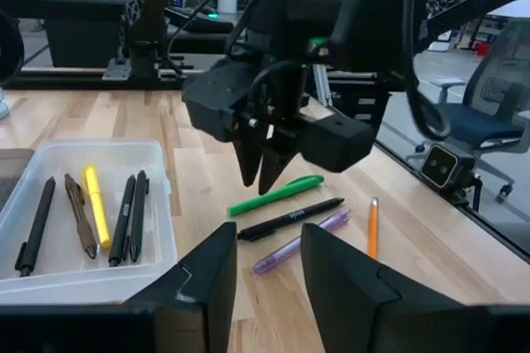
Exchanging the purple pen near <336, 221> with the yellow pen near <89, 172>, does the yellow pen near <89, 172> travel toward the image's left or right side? right
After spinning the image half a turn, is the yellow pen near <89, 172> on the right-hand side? yes
